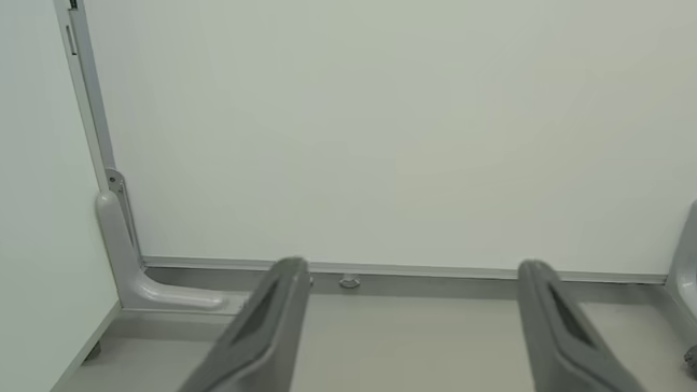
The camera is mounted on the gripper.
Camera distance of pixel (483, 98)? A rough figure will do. ~78 cm
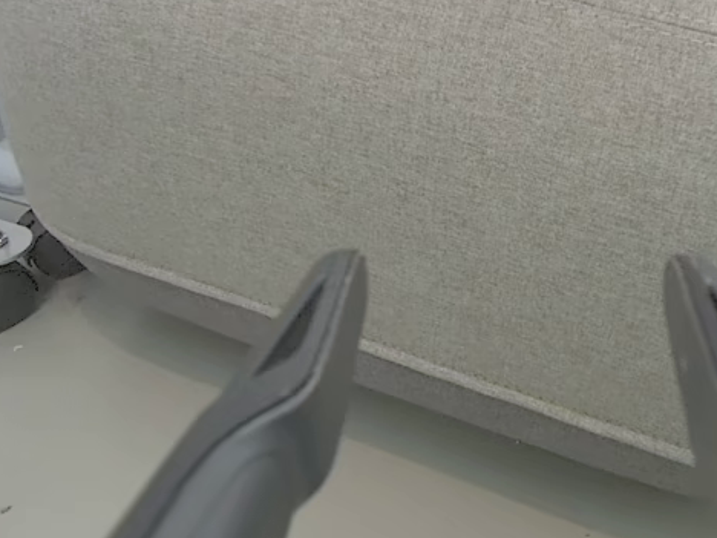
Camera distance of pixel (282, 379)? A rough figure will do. ~9 cm
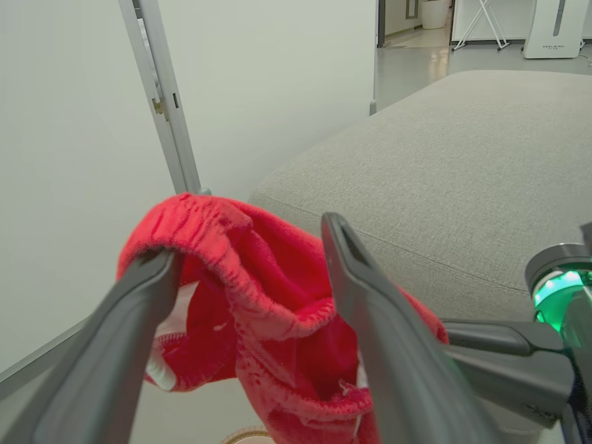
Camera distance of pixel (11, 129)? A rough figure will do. ~50 cm
